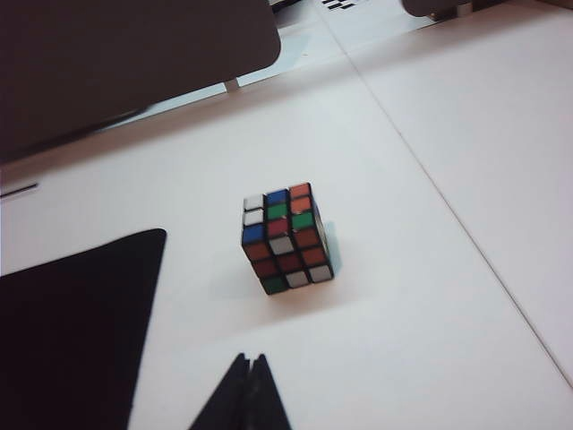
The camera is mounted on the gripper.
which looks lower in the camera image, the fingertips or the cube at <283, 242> the fingertips
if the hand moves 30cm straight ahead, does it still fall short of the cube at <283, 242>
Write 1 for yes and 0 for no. 0
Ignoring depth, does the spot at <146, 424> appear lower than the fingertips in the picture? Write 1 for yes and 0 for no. 1
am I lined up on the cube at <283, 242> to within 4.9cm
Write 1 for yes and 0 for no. 0
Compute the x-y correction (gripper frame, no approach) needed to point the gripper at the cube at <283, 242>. left by 0.1cm, down by 8.9cm
